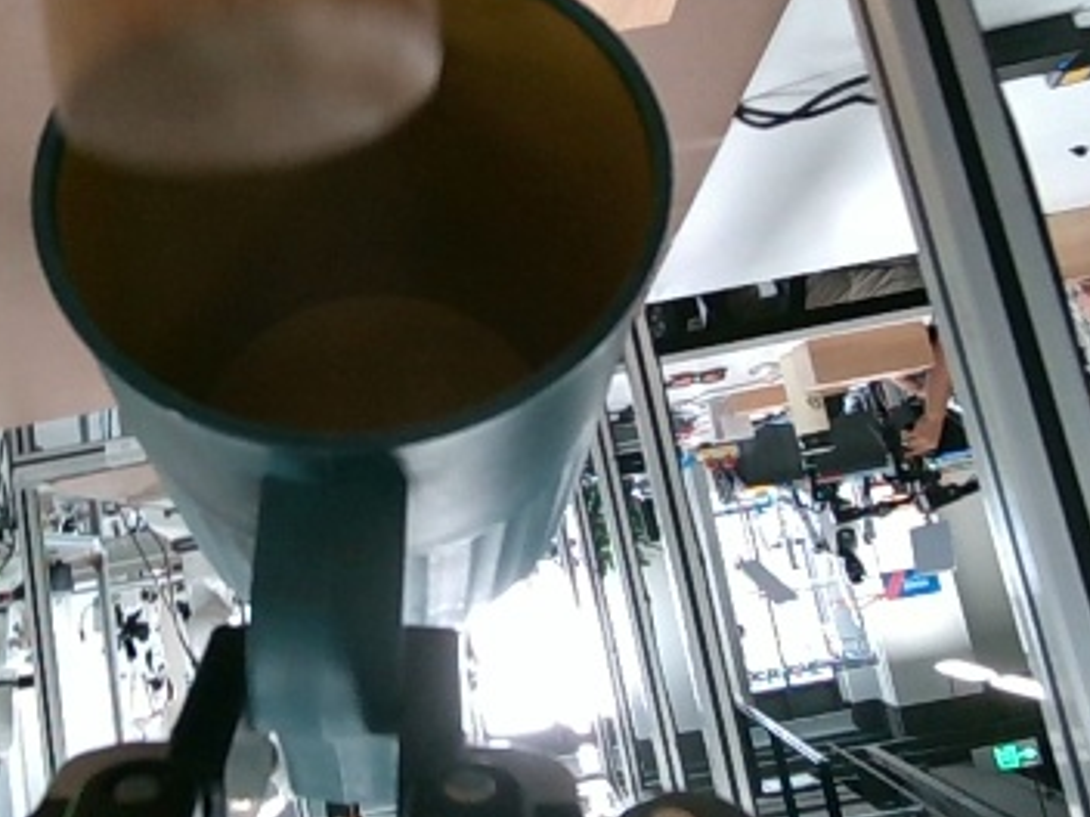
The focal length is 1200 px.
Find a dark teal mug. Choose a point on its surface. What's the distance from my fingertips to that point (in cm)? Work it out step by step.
Where the fingertips would meet: at (331, 739), depth: about 16.4 cm
Dark teal mug: at (357, 348), depth: about 23.8 cm
Forward = object depth - fingertip depth = 23.8 - 16.4 = 7.4 cm
Right of the fingertips: about 0.1 cm
Down from the fingertips: about -5.0 cm
Distance = sqrt(forward^2 + right^2 + down^2) = sqrt(7.4^2 + 0.1^2 + (-5.0)^2) = 8.9 cm
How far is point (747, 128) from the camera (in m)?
1.038
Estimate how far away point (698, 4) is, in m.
0.766
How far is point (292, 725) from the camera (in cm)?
14.2
